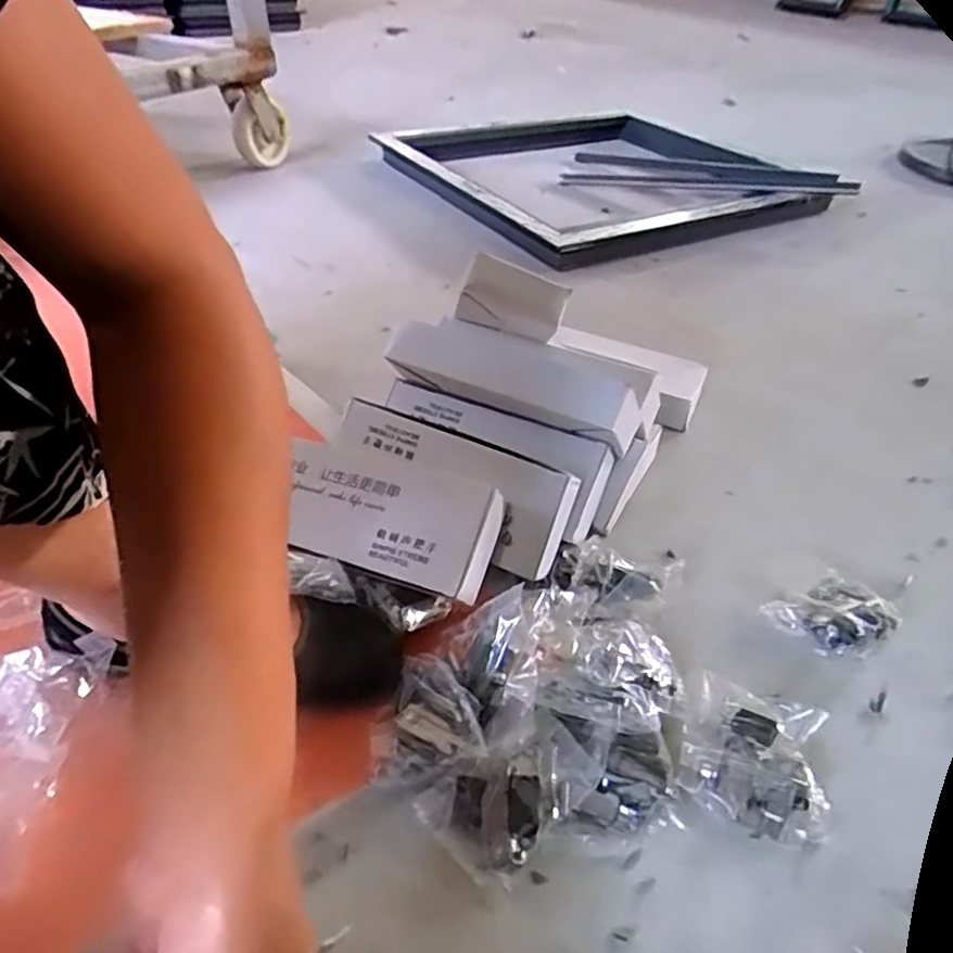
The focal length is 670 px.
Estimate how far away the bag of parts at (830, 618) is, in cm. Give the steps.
Opposite edges: (761, 607), (899, 620)
True span ≈ 11.5 cm
Span in the image = √((899 - 761)² + (620 - 607)²) = 139 px
Distance from the camera = focal length · true span / span in the image = 670 · 11.5 / 139 = 55.4 cm
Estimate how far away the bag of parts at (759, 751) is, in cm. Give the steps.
Opposite edges: (686, 679), (816, 843)
True span ≈ 14.2 cm
Span in the image = √((816 - 686)² + (843 - 679)²) = 209 px
Distance from the camera = focal length · true span / span in the image = 670 · 14.2 / 209 = 45.5 cm
